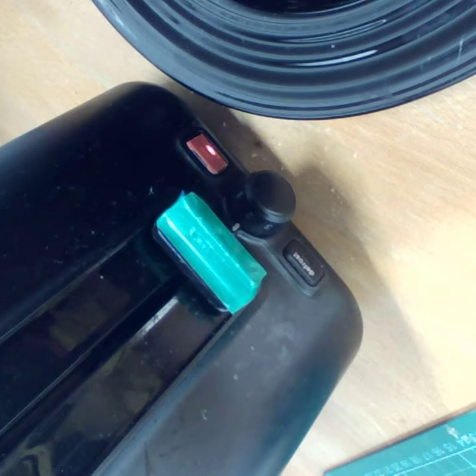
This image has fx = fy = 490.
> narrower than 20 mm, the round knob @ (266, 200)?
No.
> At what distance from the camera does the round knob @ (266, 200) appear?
274 mm.
